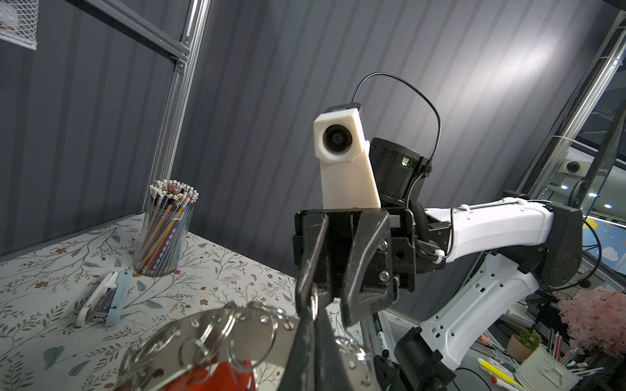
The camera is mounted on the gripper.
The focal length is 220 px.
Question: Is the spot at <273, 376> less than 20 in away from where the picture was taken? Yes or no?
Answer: Yes

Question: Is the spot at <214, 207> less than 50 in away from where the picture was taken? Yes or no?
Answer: Yes

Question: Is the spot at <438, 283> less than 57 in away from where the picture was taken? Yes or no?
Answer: Yes

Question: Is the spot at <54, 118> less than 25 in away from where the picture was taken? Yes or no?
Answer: Yes

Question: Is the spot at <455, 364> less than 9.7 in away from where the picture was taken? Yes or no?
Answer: No

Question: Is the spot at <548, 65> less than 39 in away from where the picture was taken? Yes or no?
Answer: Yes

